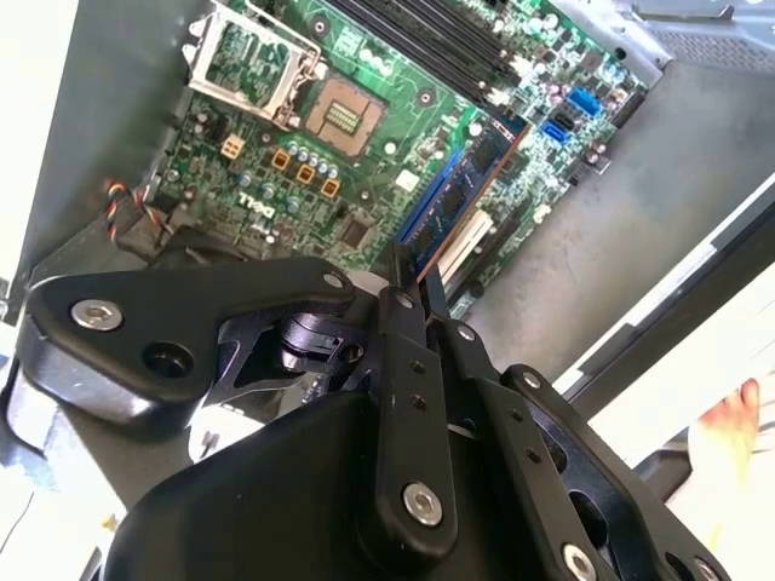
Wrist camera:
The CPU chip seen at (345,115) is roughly 4.0 centimeters across.
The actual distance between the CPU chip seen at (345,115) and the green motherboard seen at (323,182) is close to 4.7 centimeters.
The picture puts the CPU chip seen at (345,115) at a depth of 30.5 centimeters.
